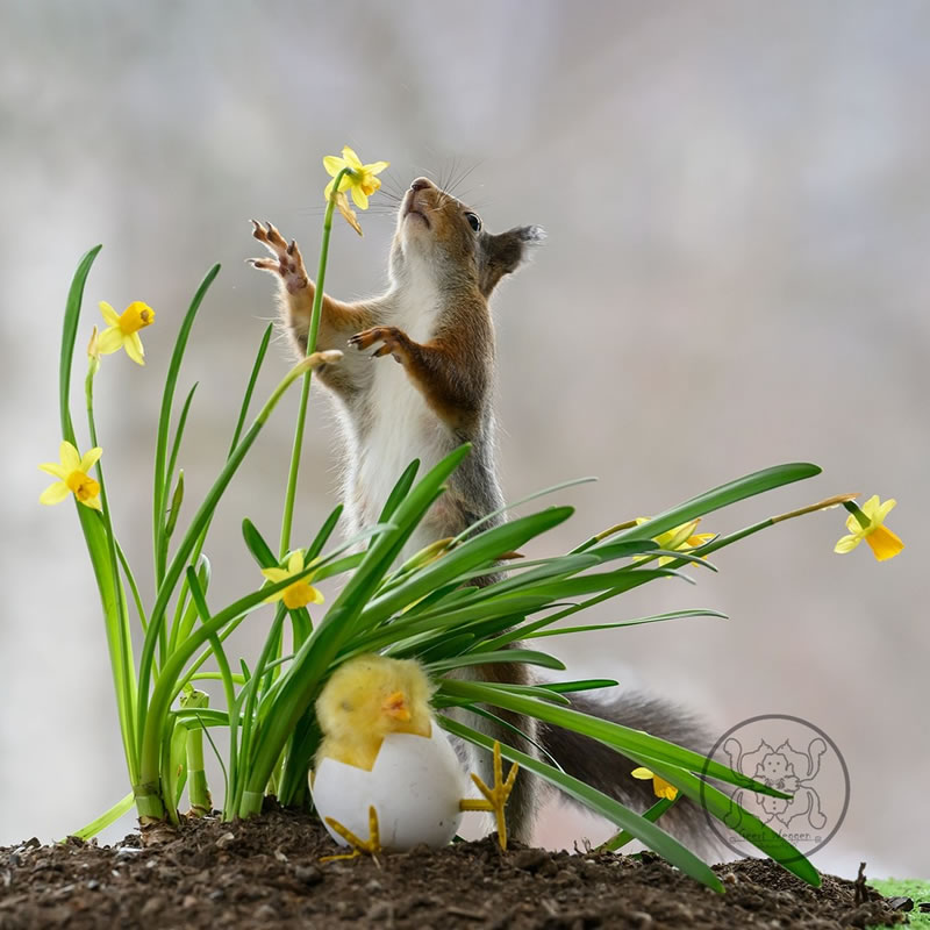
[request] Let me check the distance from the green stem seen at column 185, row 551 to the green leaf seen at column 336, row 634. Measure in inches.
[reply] Somewhere around 2.7 inches.
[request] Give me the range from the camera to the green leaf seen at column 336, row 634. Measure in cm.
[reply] Somewhere near 55.4 centimetres.
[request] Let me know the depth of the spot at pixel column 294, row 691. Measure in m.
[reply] It's about 0.572 metres away.
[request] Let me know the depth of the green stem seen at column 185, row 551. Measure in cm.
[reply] It's roughly 57.6 centimetres from the lens.
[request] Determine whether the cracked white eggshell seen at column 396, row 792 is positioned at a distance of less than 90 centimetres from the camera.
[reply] Yep.
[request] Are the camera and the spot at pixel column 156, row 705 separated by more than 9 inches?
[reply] Yep.
